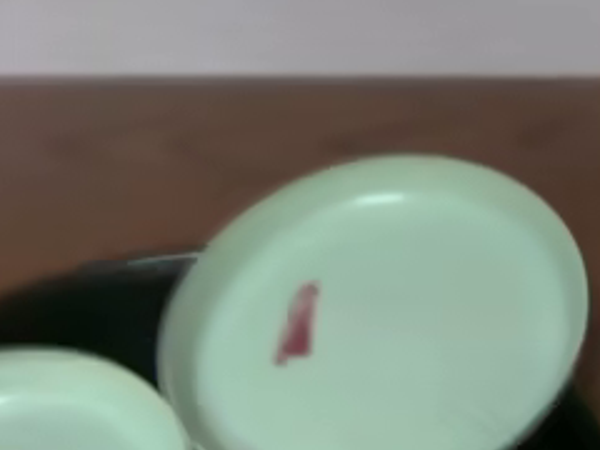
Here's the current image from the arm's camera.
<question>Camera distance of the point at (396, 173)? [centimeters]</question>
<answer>41.6 cm.</answer>
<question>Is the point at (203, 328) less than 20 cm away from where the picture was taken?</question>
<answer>No.</answer>
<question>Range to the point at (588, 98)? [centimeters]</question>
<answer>57.8 cm.</answer>
